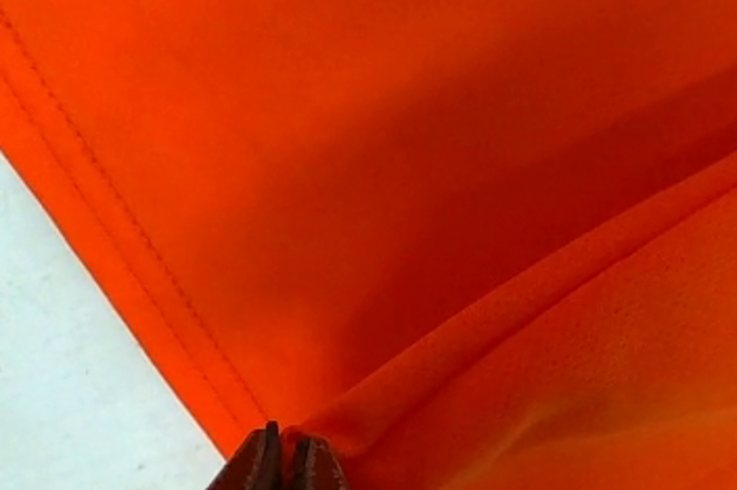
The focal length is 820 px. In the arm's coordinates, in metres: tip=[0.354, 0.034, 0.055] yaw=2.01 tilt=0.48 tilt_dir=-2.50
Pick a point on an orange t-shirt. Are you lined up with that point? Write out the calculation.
Orange t-shirt: at (551, 176)
Where the gripper would land: (317, 364)
Error right in the picture: about 0.047 m
Error up in the picture: about 0.044 m
Picture right, in the arm's axes = (cos(yaw), sin(yaw)) = (cos(2.01), sin(2.01)) = (-0.425, 0.905)
Picture up, in the arm's axes = (-sin(yaw), cos(yaw)) = (-0.905, -0.425)
Move = error right * picture right + error up * picture up = 0.047 * (-0.425, 0.905) + 0.044 * (-0.905, -0.425) = (-0.060, 0.024) m
New position = tip + move = (0.354, 0.034) + (-0.060, 0.024) = (0.294, 0.058) m
Length of the move = sqrt((-0.060)^2 + 0.024^2) = 0.065 m
Lined up (within 0.02 m)? 0.065 >= 0.02, so no
